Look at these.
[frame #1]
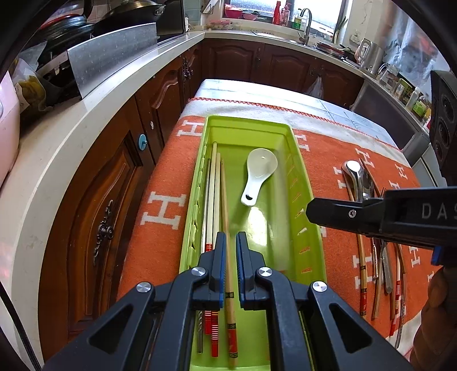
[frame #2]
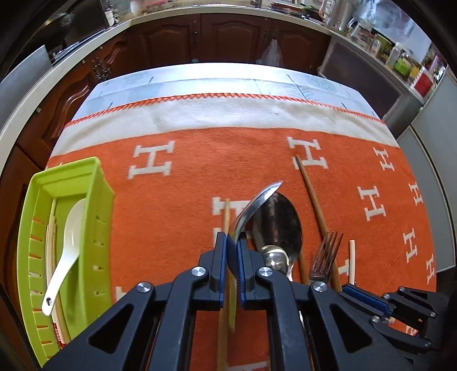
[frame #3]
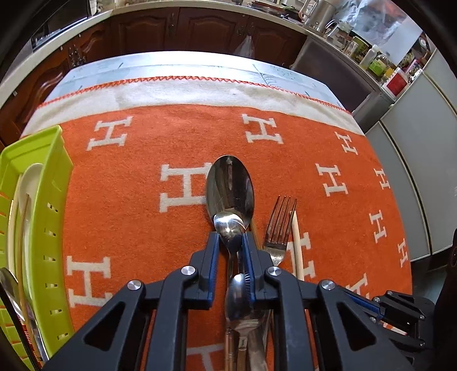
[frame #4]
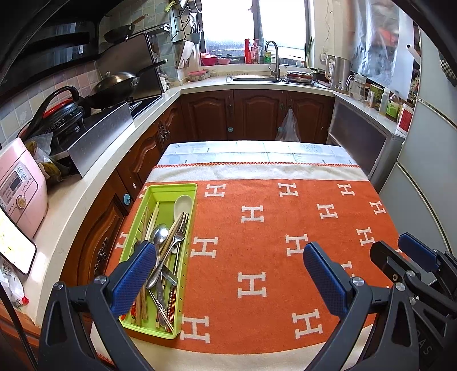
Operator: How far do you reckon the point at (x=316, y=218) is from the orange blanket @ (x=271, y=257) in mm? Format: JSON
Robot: {"estimate_mm": 138}
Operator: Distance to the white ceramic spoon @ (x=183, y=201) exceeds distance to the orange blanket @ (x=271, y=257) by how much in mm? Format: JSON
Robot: {"estimate_mm": 68}
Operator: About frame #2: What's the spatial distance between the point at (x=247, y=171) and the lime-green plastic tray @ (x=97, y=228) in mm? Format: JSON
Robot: {"estimate_mm": 145}
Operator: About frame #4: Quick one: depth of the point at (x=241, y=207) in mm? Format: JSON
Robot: {"estimate_mm": 377}
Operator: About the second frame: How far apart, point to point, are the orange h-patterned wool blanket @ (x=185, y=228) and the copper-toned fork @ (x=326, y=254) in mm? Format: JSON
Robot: {"estimate_mm": 127}
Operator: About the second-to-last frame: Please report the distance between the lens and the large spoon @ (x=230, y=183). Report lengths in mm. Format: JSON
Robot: {"estimate_mm": 131}
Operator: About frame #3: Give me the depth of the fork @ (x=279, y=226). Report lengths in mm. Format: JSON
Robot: {"estimate_mm": 147}
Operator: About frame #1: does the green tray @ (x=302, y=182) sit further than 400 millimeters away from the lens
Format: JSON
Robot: {"estimate": false}
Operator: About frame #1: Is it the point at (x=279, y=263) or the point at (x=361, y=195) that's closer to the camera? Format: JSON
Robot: {"estimate": "point at (x=279, y=263)"}
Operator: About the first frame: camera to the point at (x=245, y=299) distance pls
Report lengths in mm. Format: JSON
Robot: {"estimate_mm": 67}
